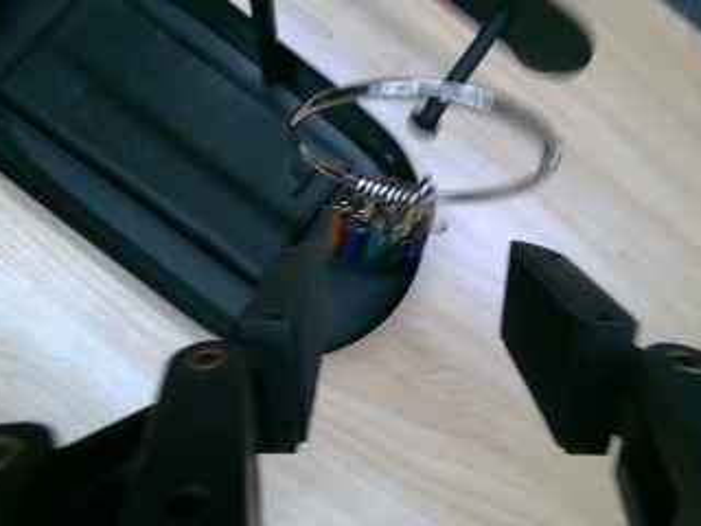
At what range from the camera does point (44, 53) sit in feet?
0.96

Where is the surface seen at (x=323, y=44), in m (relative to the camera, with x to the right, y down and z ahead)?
(-0.017, -0.141, 0.309)

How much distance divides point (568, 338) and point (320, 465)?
0.809 ft

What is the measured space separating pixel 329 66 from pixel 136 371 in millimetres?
222

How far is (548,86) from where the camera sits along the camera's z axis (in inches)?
12.54

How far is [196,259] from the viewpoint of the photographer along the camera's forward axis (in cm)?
29.1

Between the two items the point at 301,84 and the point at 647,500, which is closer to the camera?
the point at 647,500

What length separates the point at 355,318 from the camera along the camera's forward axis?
29.1 cm

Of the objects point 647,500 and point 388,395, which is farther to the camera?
point 388,395

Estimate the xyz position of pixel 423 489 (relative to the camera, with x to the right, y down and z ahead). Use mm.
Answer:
(46, 141, 293)

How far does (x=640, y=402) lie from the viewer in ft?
0.22

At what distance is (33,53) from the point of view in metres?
0.29

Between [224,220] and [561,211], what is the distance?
21.9cm

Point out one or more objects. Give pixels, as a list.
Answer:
- metal key ring (428,141)

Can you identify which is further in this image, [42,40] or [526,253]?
[42,40]

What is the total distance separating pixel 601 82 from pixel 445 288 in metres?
0.18

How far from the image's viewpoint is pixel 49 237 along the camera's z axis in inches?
11.33

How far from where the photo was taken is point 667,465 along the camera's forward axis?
5.6 cm
